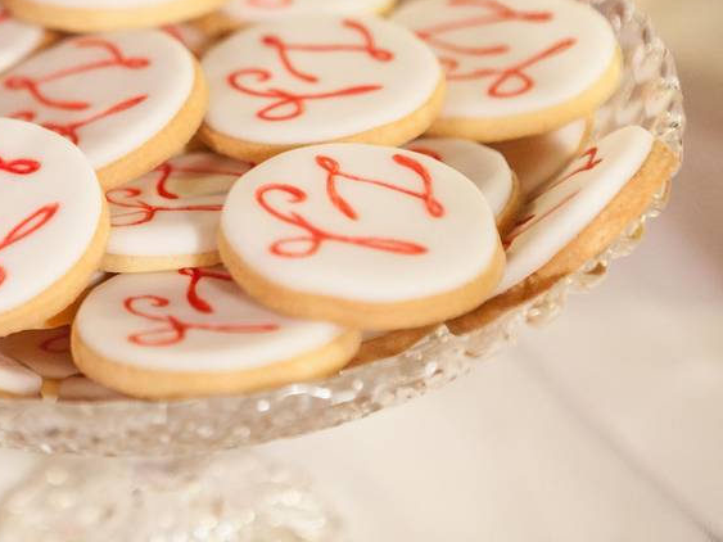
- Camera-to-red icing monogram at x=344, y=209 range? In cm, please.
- around 40.7 cm
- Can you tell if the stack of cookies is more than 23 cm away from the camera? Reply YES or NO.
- YES
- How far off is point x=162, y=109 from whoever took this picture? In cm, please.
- around 44.0 cm
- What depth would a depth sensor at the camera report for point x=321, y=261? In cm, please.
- around 39.0 cm
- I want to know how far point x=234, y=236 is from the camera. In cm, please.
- around 40.1 cm
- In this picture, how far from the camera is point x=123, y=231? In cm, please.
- around 41.6 cm
